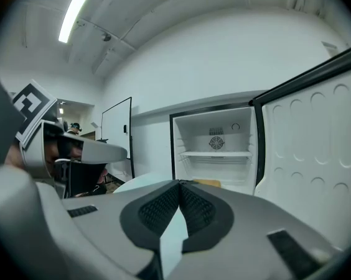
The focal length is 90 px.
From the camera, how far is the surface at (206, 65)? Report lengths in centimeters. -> 80.0 centimeters
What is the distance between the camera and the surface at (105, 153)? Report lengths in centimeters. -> 11.2 centimeters
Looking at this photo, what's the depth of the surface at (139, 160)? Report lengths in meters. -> 1.595 meters
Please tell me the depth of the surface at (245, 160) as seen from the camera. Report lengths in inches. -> 18.5 inches
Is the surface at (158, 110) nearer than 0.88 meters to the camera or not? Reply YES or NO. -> NO
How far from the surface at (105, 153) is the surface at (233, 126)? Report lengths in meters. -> 0.599 meters
